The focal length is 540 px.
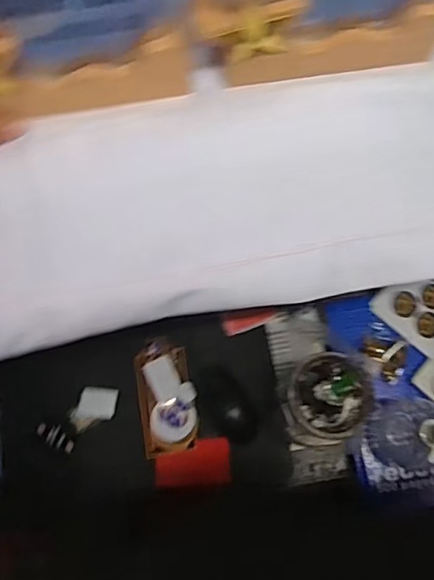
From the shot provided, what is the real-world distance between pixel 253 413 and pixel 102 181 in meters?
0.449

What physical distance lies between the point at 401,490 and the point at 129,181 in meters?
0.543

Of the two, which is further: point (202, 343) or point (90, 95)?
point (202, 343)

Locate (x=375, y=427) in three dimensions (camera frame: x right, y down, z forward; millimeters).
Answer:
(206, 179, 700)

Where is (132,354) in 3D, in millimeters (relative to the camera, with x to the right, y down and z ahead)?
(-119, 92, 774)

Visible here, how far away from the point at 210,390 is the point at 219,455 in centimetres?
8.8

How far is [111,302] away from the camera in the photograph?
39.2 centimetres

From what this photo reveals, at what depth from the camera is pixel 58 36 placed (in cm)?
37.7

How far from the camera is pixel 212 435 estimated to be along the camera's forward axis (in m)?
0.746

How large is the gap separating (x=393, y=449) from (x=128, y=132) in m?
0.525

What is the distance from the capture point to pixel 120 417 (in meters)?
0.755

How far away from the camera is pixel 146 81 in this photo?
0.428 meters

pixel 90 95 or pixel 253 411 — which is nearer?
pixel 90 95

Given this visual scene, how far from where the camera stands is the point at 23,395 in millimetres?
764

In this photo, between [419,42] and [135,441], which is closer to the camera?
[419,42]

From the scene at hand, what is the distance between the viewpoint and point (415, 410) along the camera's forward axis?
713 mm

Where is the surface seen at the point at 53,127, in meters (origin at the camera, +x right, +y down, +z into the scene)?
(-0.120, -0.120, 0.403)

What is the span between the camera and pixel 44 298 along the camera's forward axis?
38.9 centimetres

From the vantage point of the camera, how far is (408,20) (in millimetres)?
406

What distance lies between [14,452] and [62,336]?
0.439m

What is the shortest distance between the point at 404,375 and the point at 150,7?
1.812 feet
